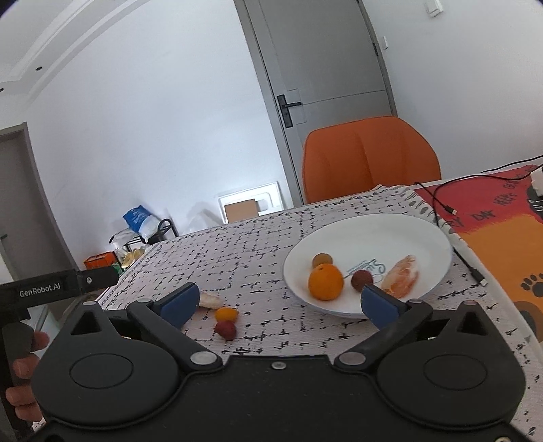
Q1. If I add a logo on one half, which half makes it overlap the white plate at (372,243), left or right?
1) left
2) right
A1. 2) right

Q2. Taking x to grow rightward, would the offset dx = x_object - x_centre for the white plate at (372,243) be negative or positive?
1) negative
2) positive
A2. 2) positive

